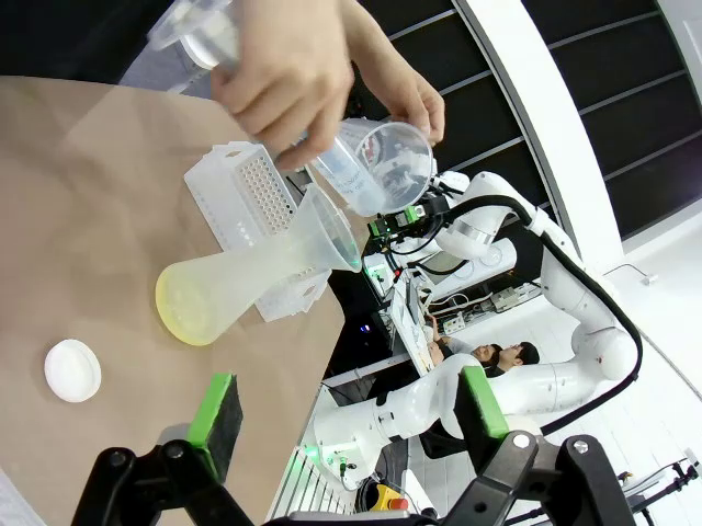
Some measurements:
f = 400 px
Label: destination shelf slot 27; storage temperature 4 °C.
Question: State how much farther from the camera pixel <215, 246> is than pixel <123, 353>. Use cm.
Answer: about 23.8 centimetres

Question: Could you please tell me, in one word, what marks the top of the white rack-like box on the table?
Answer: Holes

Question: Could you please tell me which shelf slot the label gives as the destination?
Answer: The label gives shelf slot 27 as the destination.

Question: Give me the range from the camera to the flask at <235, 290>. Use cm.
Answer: about 40.2 centimetres

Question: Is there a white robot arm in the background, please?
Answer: Yes, there is.

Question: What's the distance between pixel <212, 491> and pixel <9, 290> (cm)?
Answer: about 29.3 centimetres

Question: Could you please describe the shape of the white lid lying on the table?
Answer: The white lid is round and flat, like a disc.

